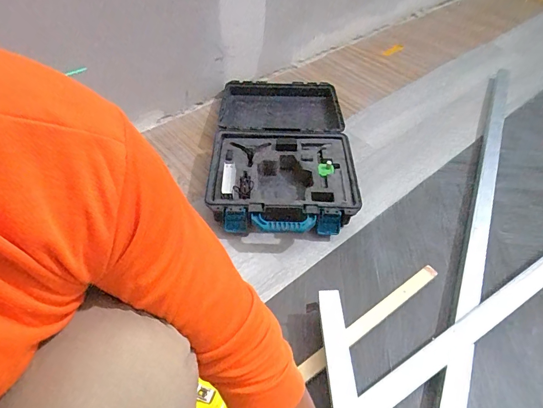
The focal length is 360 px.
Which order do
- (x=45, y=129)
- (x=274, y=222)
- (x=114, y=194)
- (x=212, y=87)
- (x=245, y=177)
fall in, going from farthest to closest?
(x=212, y=87) > (x=245, y=177) > (x=274, y=222) > (x=114, y=194) > (x=45, y=129)

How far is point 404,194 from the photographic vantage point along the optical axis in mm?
879

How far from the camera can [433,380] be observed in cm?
58.1

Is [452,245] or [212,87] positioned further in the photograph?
[212,87]

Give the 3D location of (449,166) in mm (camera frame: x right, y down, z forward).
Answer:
(478, -100, 954)

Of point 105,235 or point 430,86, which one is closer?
point 105,235

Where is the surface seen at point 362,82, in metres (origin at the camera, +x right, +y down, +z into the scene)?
(0.315, -0.418, 1.224)

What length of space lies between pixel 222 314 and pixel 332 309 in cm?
35.7

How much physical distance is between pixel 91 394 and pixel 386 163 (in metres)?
0.84

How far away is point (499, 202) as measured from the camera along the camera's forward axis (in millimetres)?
862

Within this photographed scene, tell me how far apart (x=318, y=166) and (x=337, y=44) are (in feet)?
2.41

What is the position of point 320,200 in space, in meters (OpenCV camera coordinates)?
(0.106, -0.007, 0.767)

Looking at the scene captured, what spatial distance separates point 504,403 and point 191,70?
1046 millimetres

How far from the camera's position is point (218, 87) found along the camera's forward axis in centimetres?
107.5

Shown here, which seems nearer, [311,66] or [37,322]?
[37,322]

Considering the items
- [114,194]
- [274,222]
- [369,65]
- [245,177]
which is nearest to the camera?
[114,194]

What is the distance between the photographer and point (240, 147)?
0.89m

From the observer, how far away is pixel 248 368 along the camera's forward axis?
341 millimetres

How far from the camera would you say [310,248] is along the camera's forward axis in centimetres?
77.1

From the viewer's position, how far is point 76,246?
0.21 m

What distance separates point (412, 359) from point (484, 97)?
0.91 metres

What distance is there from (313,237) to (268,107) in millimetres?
477

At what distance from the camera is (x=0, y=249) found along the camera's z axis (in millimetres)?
186
